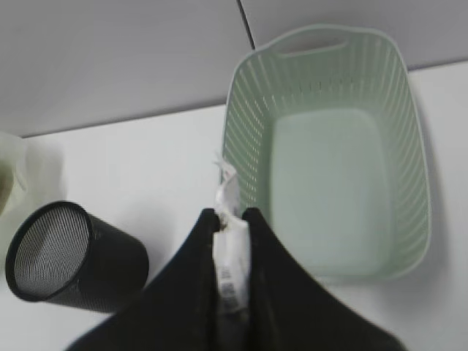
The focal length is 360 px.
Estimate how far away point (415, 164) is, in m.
0.28
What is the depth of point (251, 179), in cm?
35.1
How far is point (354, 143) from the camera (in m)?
0.36
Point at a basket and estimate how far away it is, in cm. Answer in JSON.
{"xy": [324, 145], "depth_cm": 37.0}
